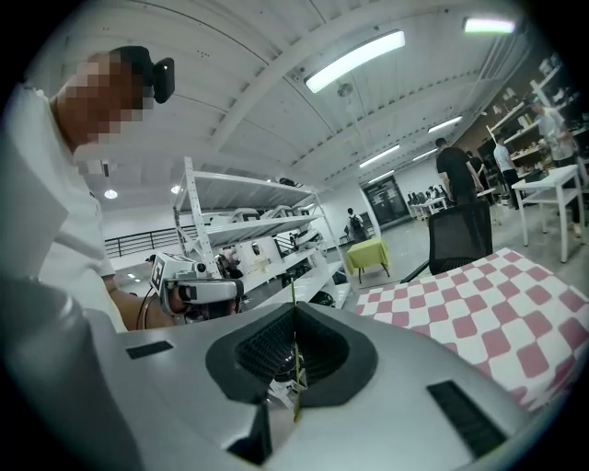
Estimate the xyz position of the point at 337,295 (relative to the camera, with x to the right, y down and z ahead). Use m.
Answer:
(0.648, 0.935, 1.984)

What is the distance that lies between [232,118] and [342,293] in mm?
2773

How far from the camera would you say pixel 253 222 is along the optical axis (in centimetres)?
108.9

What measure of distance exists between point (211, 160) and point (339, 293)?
276.6 cm

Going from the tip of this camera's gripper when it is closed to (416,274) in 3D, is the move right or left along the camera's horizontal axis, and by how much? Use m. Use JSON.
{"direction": "right", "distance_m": 0.862}

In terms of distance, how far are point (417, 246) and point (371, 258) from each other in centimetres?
164.3

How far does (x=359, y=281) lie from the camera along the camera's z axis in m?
2.43

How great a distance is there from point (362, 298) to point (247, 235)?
1307 millimetres

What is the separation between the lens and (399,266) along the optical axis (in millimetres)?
2287

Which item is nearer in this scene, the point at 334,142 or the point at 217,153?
the point at 217,153

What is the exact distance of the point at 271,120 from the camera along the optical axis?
1668mm

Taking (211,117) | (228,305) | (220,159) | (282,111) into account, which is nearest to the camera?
(228,305)

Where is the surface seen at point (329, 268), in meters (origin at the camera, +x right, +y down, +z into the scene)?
(0.543, 0.519, 2.094)

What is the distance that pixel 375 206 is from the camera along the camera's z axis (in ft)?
17.83

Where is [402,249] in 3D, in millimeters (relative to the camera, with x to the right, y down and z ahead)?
(2690, 375, 2966)

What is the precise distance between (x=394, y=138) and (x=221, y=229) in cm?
493.3

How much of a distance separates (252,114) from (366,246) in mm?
2680

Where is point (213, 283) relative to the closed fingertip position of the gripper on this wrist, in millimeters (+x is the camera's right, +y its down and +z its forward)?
(-107, 16, 69)

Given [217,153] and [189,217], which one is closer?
[217,153]

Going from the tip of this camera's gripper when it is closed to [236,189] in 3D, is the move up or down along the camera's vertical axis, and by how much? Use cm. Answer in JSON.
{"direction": "up", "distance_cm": 49.7}

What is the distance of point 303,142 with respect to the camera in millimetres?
2418

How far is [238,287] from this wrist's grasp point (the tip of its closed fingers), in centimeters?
10.6

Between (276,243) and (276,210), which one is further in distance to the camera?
(276,243)

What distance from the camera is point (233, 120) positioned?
4.150 feet

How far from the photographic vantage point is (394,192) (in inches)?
195.32

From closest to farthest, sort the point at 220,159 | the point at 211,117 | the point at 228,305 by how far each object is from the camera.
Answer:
the point at 228,305 < the point at 211,117 < the point at 220,159

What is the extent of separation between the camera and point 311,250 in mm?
1624
